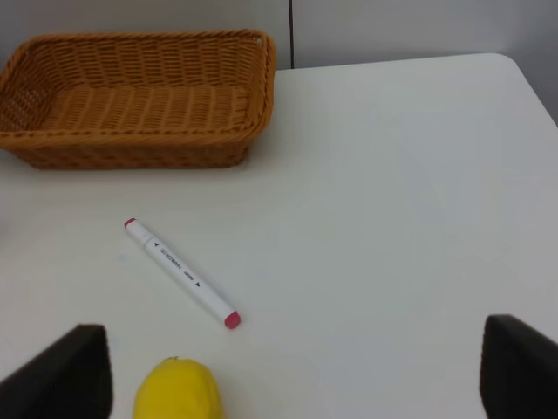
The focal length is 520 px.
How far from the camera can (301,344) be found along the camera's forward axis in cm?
40.7

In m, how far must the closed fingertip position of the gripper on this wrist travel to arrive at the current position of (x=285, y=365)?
0.290

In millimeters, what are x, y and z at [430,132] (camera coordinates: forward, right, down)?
(562, 162, -86)

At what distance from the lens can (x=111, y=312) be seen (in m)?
0.435

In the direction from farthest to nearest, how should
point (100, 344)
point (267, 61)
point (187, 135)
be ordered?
point (267, 61), point (187, 135), point (100, 344)

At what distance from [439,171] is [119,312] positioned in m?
0.327

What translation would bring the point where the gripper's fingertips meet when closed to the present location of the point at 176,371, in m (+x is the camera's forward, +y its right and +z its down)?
(0.230, -0.071, 0.074)

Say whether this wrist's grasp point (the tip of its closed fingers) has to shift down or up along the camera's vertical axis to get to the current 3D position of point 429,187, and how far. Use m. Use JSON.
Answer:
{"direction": "up", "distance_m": 0.056}

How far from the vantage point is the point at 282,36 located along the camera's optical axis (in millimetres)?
650

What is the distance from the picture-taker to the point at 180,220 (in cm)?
49.7

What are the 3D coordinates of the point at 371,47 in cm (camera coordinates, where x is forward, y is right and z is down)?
(66.3, 11.8, -20.7)

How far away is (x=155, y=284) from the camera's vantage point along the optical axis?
451 millimetres

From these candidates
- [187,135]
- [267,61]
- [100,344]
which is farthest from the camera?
[267,61]

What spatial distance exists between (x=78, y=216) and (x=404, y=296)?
0.312 meters

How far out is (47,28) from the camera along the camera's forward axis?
2.086 ft

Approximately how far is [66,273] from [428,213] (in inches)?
12.95

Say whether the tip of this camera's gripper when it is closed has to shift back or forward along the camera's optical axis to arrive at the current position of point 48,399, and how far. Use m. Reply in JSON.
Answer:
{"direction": "back", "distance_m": 0.028}

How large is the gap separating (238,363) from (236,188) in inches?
7.24

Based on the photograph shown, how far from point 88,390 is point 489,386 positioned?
0.278ft

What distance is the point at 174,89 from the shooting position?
2.072 ft

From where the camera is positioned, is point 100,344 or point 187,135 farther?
point 187,135

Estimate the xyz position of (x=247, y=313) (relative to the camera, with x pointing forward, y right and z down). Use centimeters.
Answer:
(42.7, -2.5, 8.2)

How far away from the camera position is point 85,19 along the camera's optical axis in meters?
0.629

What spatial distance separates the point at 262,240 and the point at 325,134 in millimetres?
156

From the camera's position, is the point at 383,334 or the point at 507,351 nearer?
the point at 507,351

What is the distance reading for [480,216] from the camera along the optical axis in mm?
482

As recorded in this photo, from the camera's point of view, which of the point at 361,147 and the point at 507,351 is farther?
the point at 361,147
